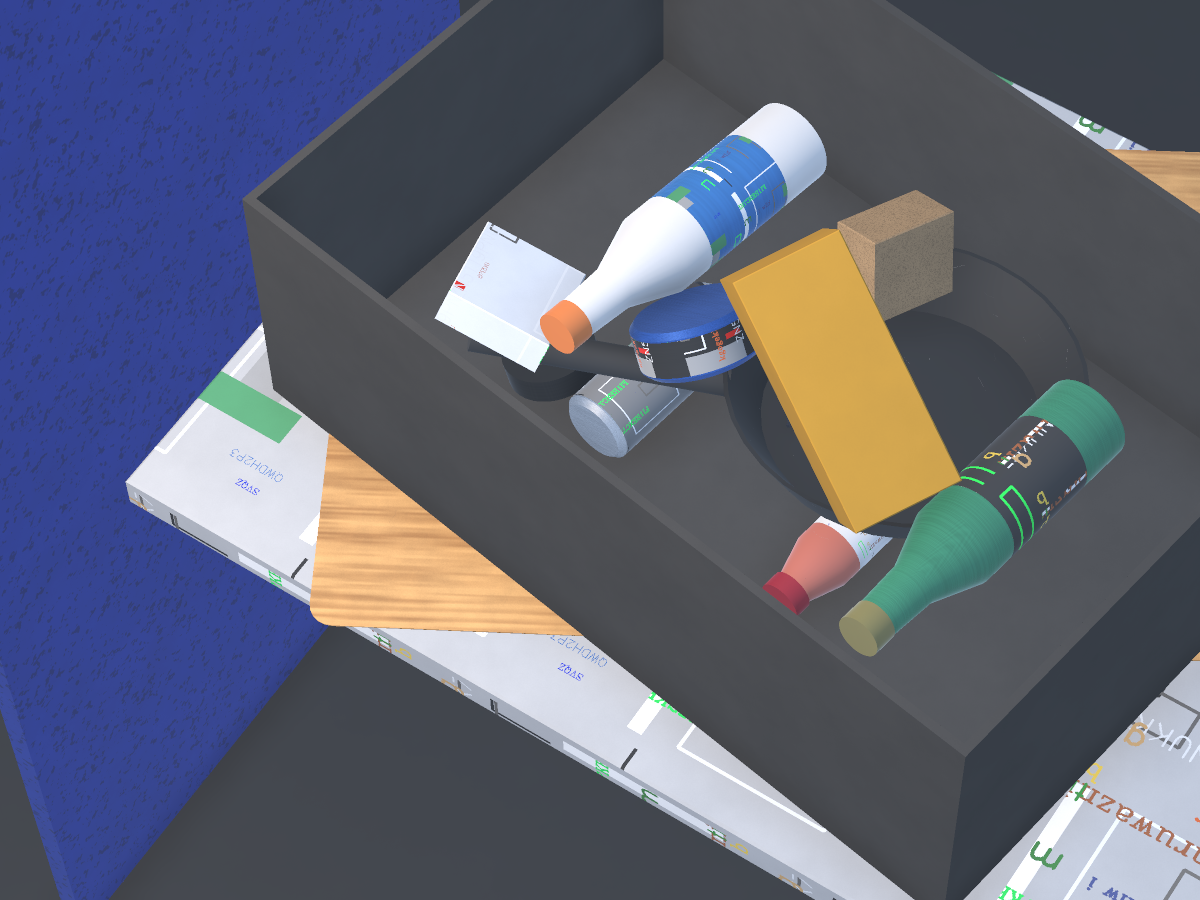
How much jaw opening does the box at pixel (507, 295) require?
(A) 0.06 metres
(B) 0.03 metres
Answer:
(A)
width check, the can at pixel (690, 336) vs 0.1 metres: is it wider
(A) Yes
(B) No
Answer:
(B)
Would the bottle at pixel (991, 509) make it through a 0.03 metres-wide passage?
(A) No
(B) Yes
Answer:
(A)
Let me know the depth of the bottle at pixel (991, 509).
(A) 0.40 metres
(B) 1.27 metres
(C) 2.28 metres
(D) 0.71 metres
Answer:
(C)
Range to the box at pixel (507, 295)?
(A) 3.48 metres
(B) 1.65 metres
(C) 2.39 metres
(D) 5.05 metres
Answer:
(C)
